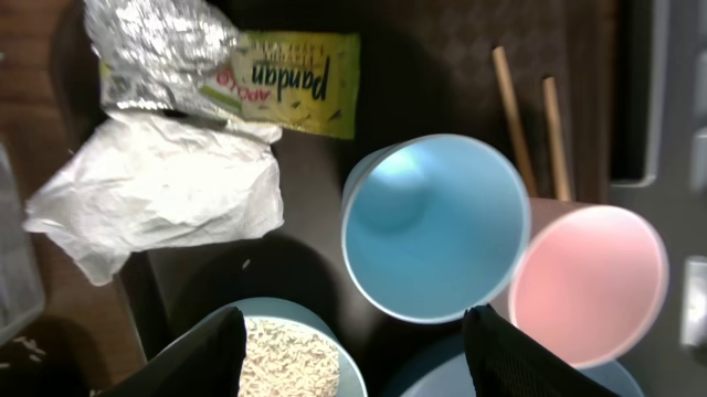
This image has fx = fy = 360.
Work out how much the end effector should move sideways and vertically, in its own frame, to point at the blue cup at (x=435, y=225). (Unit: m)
It's 0.045 m to the right and 0.029 m down in the gripper's frame.

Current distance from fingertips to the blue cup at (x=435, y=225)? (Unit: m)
That's about 0.116 m.

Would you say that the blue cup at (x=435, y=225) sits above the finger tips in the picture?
Yes.

